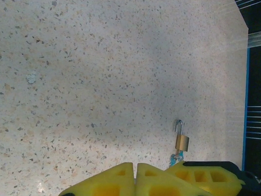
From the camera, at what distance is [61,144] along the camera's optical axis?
172 millimetres

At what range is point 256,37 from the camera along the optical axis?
2.296 feet

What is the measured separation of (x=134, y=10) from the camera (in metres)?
0.249

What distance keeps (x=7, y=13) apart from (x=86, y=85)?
0.085 meters

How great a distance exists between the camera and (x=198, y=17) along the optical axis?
0.389 metres

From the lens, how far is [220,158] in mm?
455

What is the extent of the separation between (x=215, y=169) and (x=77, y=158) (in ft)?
0.400

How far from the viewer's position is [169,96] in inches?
11.88

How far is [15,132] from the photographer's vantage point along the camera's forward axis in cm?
14.6

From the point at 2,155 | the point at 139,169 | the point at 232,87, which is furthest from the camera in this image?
the point at 232,87

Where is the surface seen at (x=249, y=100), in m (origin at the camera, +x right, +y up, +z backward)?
(0.430, -0.009, -0.685)

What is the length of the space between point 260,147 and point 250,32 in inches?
16.24

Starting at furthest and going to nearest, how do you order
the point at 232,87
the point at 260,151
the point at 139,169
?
the point at 260,151 → the point at 232,87 → the point at 139,169

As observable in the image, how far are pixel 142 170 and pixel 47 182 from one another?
0.389 ft

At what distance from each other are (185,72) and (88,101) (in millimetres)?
208

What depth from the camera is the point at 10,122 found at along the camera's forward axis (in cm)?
14.4

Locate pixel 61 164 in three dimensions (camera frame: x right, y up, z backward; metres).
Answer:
(-0.062, -0.060, -0.171)

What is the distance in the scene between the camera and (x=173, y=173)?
0.131 meters

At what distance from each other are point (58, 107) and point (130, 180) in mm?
121

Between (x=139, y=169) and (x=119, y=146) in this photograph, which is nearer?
(x=139, y=169)

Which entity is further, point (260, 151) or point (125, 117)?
point (260, 151)

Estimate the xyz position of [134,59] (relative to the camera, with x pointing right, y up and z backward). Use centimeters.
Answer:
(0.6, 4.9, -24.7)

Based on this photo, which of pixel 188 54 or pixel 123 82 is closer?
pixel 123 82
